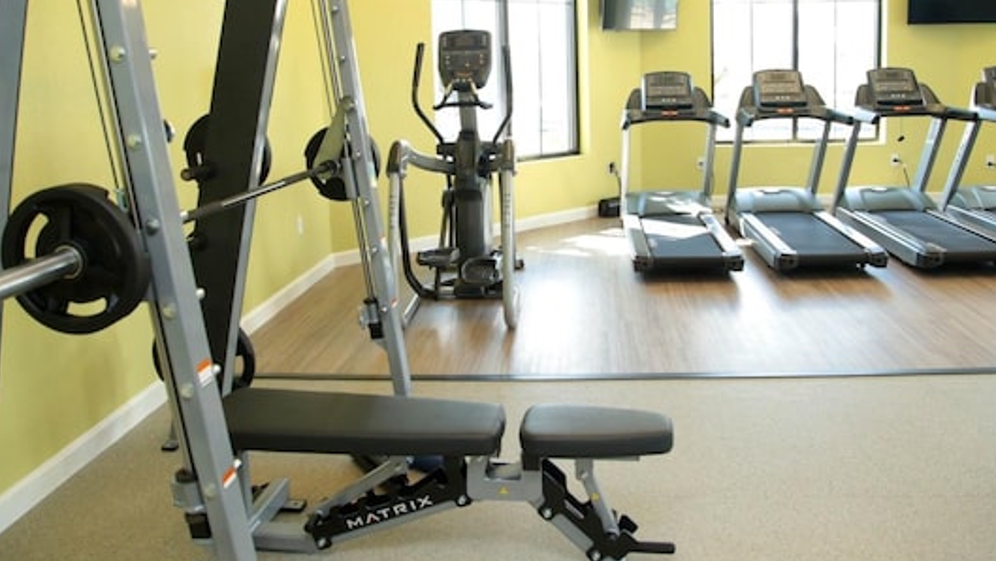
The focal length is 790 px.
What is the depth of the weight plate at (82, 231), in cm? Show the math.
Opposite edges: (75, 183), (75, 334)
Actual span: about 27.4 cm
Apparent span = 334 - 183 = 151 px
Distance from the camera = focal length * actual span / apparent span = 790 * 27.4 / 151 = 143.4 cm
